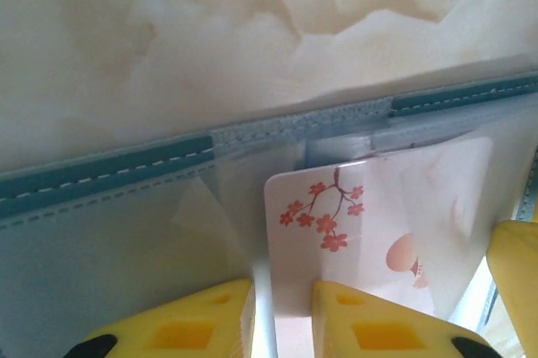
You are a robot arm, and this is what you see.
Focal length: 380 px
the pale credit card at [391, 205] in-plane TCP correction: Right by 3 centimeters, up by 2 centimeters.
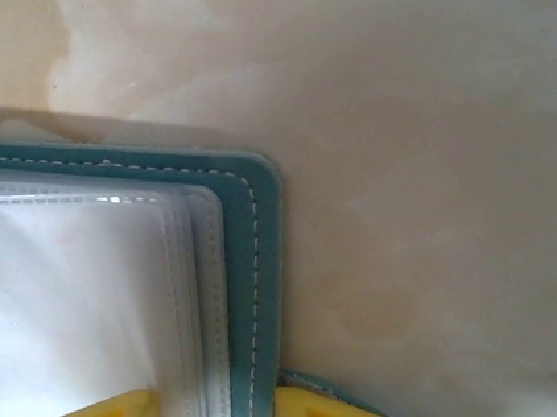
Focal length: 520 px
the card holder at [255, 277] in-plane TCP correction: Right by 1 centimeter, up by 3 centimeters.
